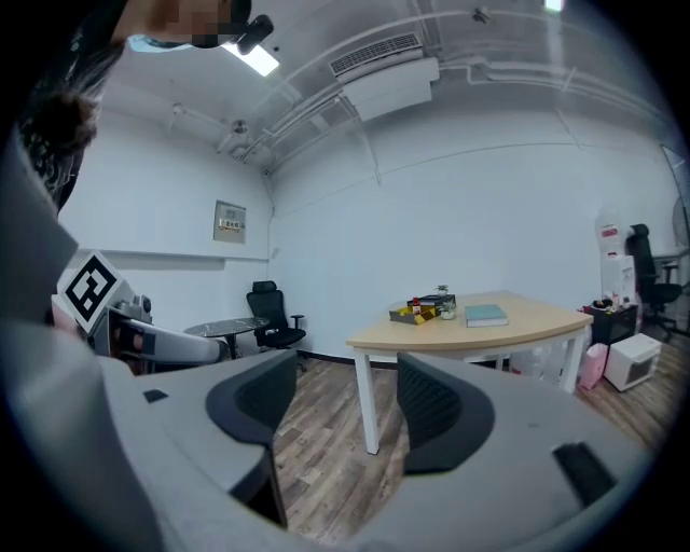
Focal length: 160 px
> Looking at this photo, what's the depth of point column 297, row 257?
Depth: 228.1cm.
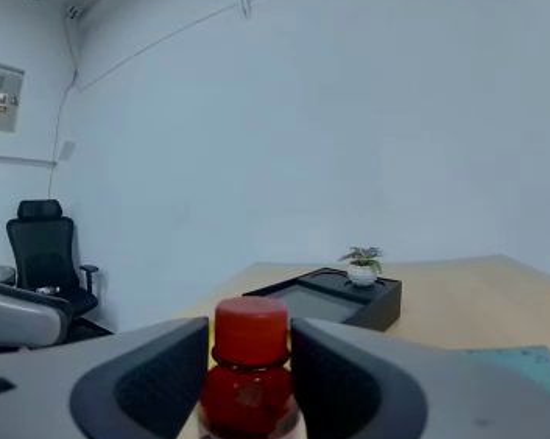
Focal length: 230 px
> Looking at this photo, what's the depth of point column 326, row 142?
Depth: 95.7cm.
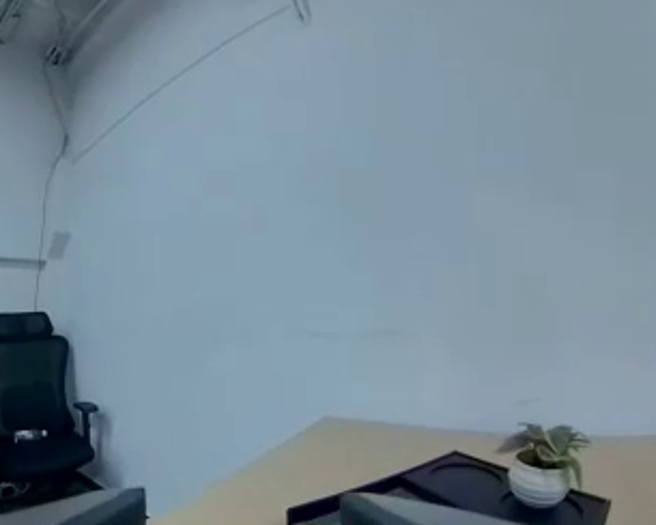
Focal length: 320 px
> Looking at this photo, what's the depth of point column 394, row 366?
Depth: 82.0cm.
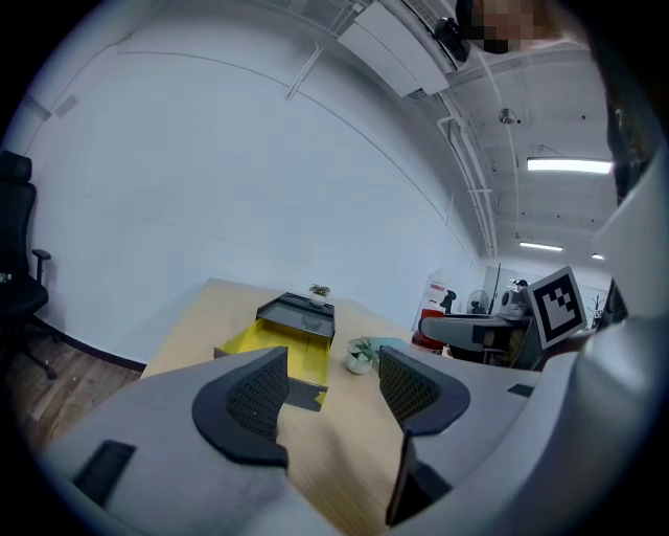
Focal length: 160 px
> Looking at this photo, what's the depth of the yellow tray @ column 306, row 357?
Depth: 35.3cm.
